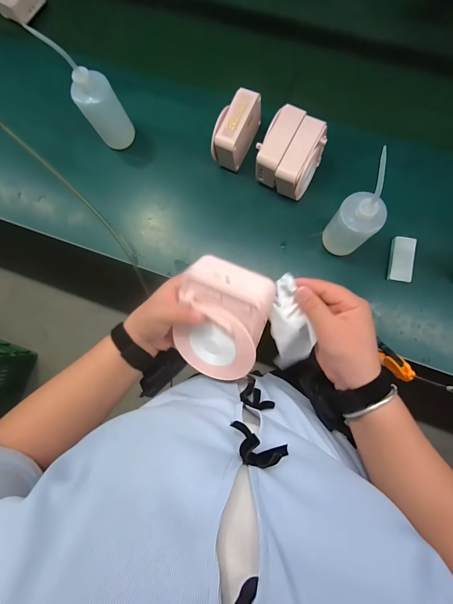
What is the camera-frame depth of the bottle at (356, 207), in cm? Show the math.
Opposite edges: (387, 156), (322, 243)
True size parallel to the image plane ~ 19.0 cm
Apparent size = sqrt((387 - 322)**2 + (243 - 156)**2) = 109 px
Focal length ~ 300 px
Distance from the camera = focal length * true size / apparent size = 300 * 19.0 / 109 = 52.3 cm
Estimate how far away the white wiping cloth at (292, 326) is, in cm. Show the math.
Opposite edges: (283, 274), (297, 362)
True size parallel to the image plane ~ 10.6 cm
Apparent size = sqrt((297 - 283)**2 + (362 - 274)**2) = 89 px
Distance from the camera = focal length * true size / apparent size = 300 * 10.6 / 89 = 35.7 cm
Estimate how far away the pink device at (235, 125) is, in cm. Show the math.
Opposite edges: (253, 91), (220, 166)
True size parallel to the image plane ~ 17.2 cm
Apparent size = sqrt((253 - 220)**2 + (166 - 91)**2) = 82 px
Distance from the camera = focal length * true size / apparent size = 300 * 17.2 / 82 = 62.9 cm
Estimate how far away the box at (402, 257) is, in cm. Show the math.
Opposite edges: (404, 237), (398, 281)
True size parallel to the image plane ~ 9.3 cm
Apparent size = sqrt((404 - 398)**2 + (281 - 237)**2) = 44 px
Distance from the camera = focal length * true size / apparent size = 300 * 9.3 / 44 = 63.4 cm
